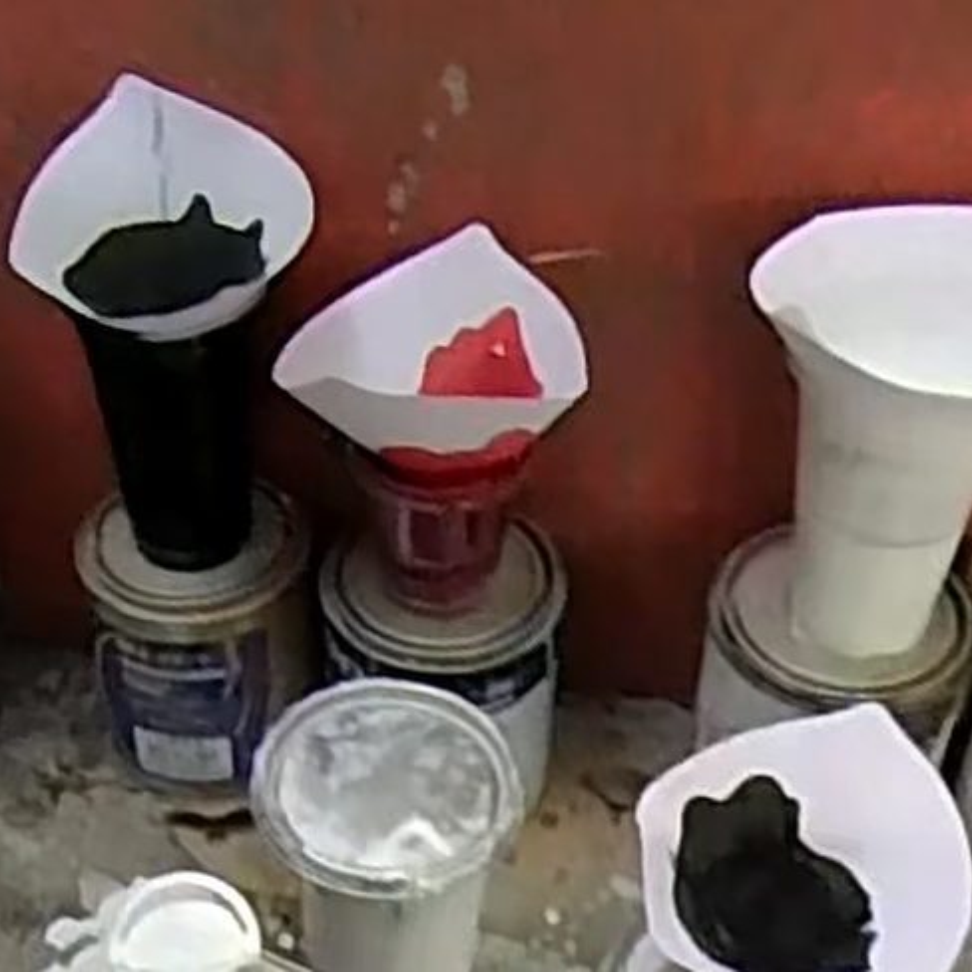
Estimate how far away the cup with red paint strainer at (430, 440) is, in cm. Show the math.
Opposite edges: (326, 303), (487, 578)
True span ≈ 13.8 cm
Span in pixels = √((487 − 326)² + (578 − 303)²) = 319 px
Focal length ≈ 1570 px
Depth = focal length × true span ÷ span in pixels = 1570 × 13.8 ÷ 319 = 67.9 cm
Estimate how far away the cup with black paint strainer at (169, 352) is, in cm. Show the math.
Opposite edges: (241, 120), (150, 562)
True span ≈ 19.8 cm
Span in pixels = √((241 − 150)² + (562 − 120)²) = 451 px
Depth = focal length × true span ÷ span in pixels = 1570 × 19.8 ÷ 451 = 68.9 cm
